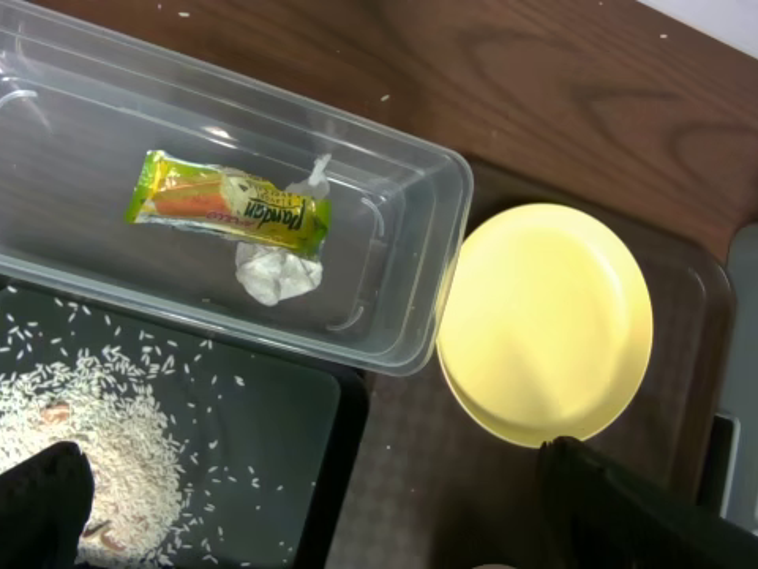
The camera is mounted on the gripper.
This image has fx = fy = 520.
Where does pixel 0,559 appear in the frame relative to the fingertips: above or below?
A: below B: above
A
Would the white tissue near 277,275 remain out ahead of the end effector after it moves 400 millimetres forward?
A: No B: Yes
A
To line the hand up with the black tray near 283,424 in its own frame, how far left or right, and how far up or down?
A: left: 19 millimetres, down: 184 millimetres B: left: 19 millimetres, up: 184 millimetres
A
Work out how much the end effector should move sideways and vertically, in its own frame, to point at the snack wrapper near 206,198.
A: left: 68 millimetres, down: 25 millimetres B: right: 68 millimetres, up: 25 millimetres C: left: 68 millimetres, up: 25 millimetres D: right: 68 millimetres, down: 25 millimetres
A
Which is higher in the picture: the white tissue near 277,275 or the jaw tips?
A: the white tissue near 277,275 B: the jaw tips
A
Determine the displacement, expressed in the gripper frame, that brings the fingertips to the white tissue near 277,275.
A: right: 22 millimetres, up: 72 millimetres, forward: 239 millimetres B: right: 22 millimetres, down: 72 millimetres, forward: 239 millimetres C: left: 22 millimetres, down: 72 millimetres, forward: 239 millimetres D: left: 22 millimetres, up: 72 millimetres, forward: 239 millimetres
C
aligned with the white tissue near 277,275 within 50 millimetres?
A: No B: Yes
A
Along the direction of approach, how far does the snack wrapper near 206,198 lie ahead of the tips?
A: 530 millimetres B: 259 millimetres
B
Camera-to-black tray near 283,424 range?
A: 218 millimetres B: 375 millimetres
B
